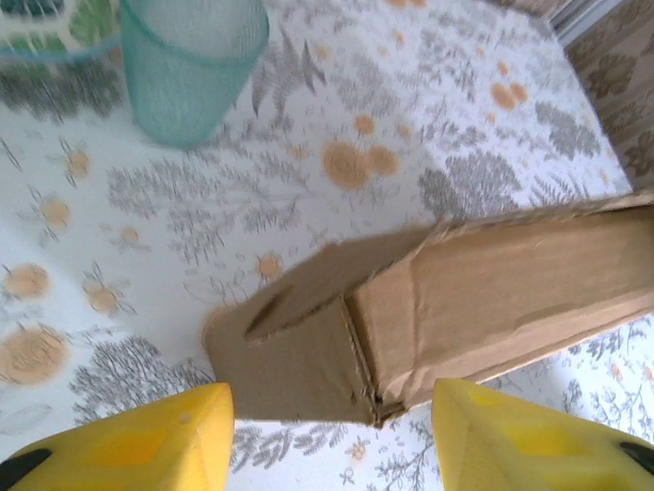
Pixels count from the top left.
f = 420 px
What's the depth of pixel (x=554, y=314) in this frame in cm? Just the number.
15.8
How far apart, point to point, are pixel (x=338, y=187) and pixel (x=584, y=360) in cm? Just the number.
29.9
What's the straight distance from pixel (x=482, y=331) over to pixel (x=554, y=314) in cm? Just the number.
3.9
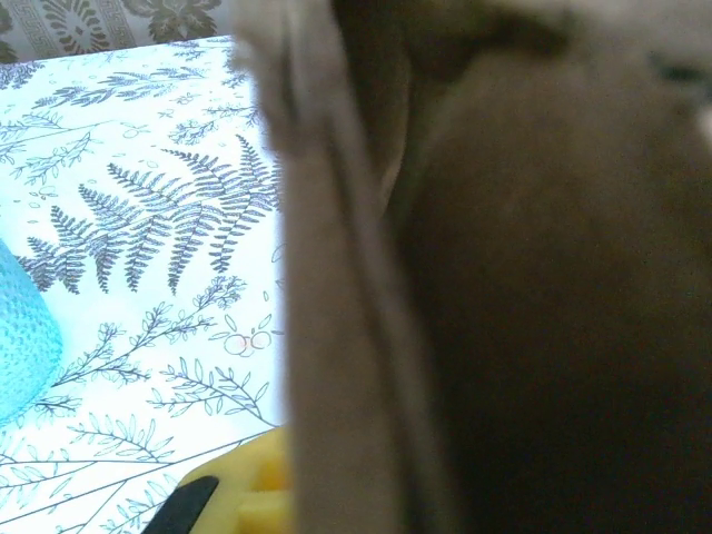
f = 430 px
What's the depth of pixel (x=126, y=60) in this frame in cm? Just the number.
30.4
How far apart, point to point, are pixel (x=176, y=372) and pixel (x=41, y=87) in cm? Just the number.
23.8
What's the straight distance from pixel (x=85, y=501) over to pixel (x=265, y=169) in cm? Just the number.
17.0
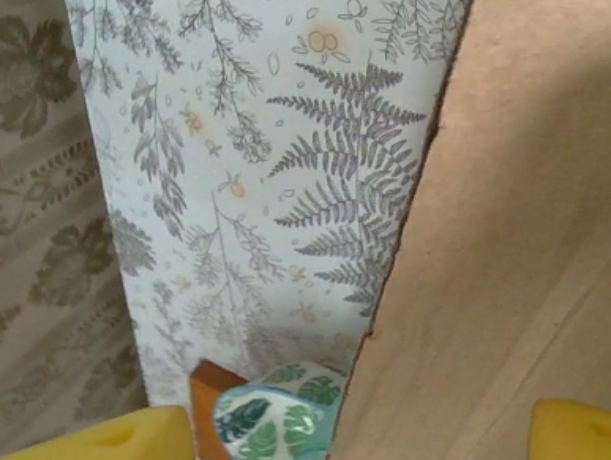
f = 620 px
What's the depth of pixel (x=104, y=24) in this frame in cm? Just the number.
31.2
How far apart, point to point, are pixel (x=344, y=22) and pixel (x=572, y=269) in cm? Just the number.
16.5
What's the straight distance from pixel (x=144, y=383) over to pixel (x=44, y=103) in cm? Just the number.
27.4
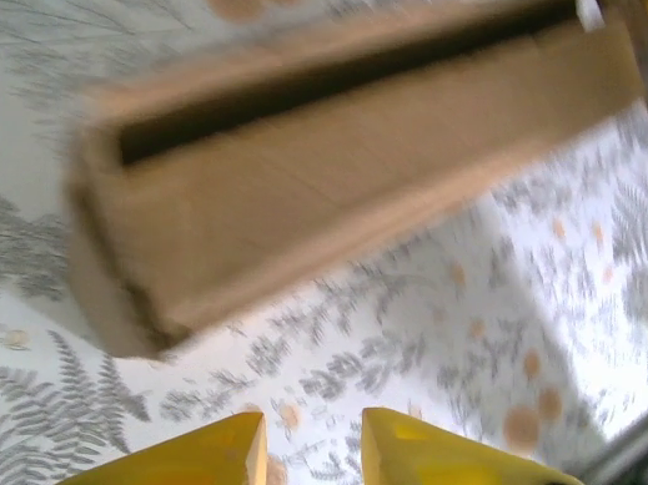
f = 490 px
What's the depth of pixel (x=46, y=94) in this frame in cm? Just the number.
27.4
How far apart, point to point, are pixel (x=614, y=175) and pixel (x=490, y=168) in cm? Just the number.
41.0
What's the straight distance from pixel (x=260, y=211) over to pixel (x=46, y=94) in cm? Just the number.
20.5
